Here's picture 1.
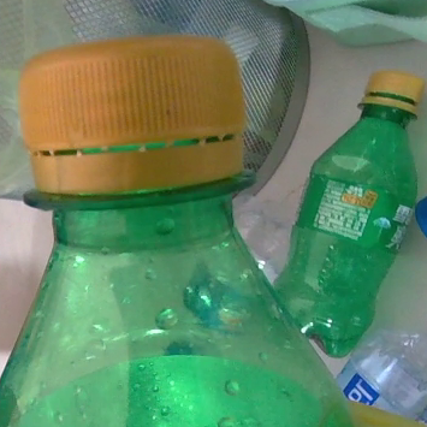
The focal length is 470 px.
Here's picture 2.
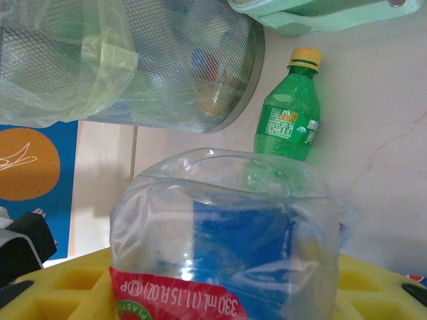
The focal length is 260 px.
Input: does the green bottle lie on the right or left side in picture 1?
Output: Right.
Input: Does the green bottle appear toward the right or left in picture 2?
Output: Right.
